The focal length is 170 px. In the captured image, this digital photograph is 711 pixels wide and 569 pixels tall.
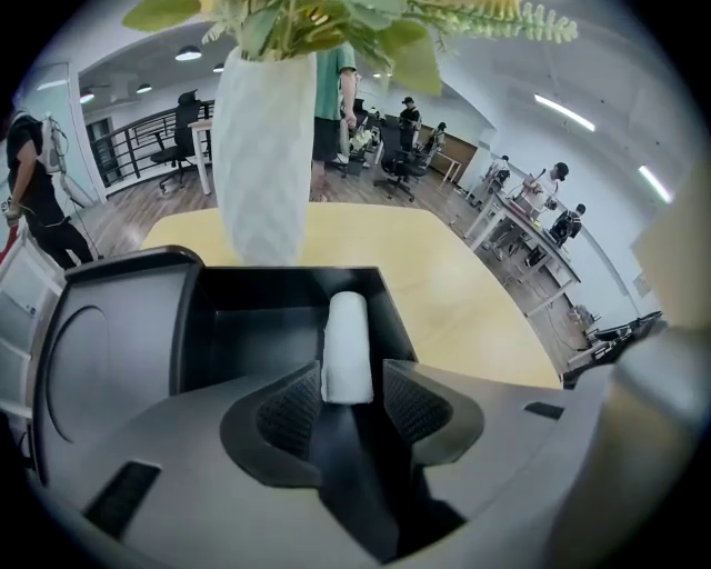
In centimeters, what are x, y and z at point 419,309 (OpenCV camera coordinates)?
(8.0, 3.5, 19.4)

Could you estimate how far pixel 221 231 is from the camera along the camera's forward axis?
0.197 metres

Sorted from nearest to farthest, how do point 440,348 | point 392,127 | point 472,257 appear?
point 440,348, point 472,257, point 392,127

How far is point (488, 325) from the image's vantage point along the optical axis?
0.206 meters

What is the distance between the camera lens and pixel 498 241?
2082 millimetres

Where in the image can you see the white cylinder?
(347, 339)

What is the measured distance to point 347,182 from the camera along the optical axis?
7.033 feet

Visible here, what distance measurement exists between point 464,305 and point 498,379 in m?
0.112

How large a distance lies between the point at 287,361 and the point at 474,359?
0.208m

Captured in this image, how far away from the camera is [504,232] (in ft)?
6.368

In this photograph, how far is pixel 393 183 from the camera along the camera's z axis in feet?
8.073

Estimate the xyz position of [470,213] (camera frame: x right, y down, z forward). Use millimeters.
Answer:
(2482, -1421, 2999)

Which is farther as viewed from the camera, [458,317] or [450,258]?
[450,258]

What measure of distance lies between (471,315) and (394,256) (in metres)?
0.143

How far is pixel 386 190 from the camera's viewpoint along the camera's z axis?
7.571 feet

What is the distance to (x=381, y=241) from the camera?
26.2cm

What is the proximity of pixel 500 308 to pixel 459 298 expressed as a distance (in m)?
0.104

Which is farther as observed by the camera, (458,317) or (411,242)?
(411,242)
